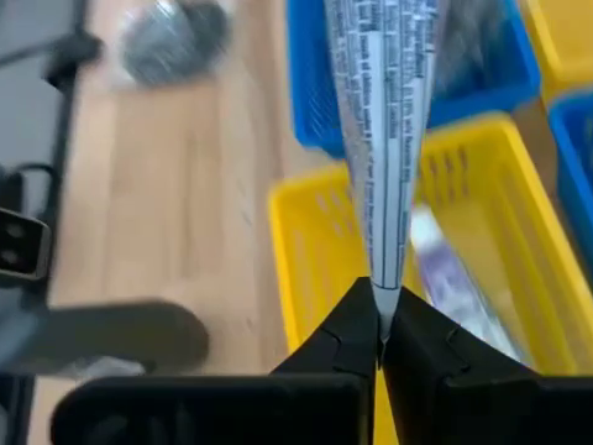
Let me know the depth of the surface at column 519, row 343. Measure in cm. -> 17.8 cm
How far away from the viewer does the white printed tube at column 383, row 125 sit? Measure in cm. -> 7.2 cm
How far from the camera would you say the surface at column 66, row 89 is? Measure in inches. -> 14.7 in
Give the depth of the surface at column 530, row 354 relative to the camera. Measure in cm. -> 17.5 cm
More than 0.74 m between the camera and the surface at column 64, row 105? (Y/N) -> N
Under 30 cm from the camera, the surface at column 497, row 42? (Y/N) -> Y
